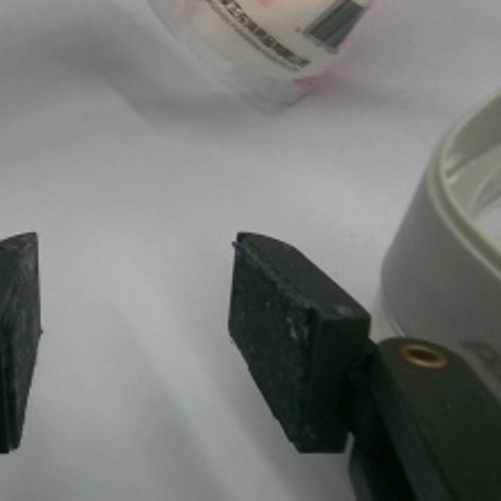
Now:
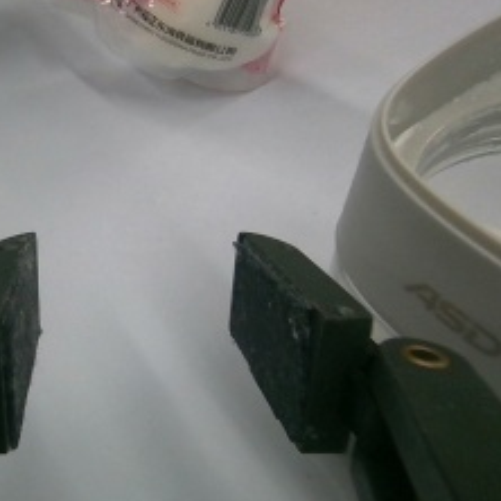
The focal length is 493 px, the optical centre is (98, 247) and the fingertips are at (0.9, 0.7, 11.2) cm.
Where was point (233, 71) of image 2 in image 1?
[290, 82]
